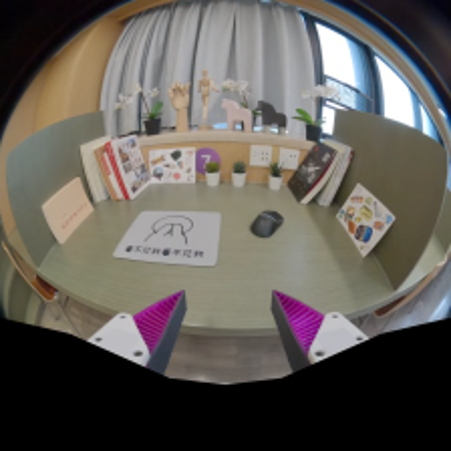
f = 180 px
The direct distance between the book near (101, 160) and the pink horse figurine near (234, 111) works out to 56.6 cm.
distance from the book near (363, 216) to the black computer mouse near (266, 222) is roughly 30.9 cm
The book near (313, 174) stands 19.9 cm high.
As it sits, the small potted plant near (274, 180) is 8.9 cm tall.
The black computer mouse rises 4.0 cm from the table.
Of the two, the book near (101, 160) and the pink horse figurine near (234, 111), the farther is the pink horse figurine.
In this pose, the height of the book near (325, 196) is 22.8 cm.
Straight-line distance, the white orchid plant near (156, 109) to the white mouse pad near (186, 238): 63.4 cm.
